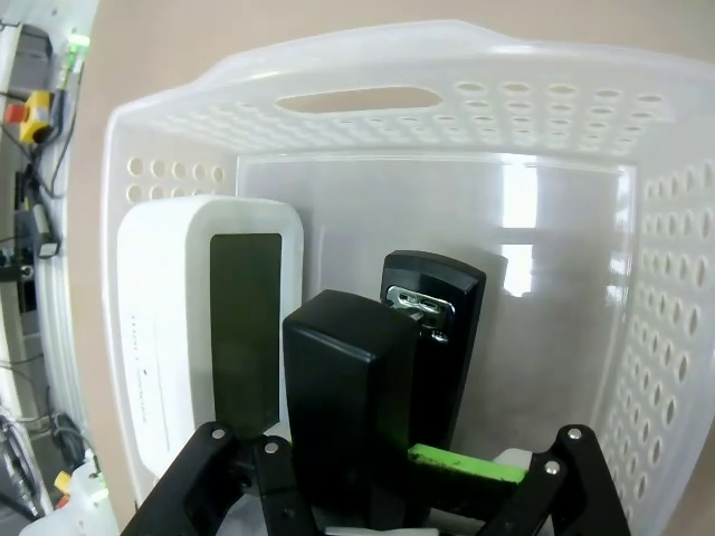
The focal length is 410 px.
Of the two, the black stapler at (x=348, y=391) and pixel (x=58, y=267), which is closest to the camera?
Options: the black stapler at (x=348, y=391) | pixel (x=58, y=267)
the black stapler at (x=348, y=391)
Of the two, pixel (x=456, y=248) and pixel (x=94, y=300), which is closest to the camera?
Options: pixel (x=456, y=248) | pixel (x=94, y=300)
pixel (x=456, y=248)
Of the two, pixel (x=222, y=238) and pixel (x=448, y=307), which is closest to the camera?
Options: pixel (x=222, y=238) | pixel (x=448, y=307)
pixel (x=448, y=307)
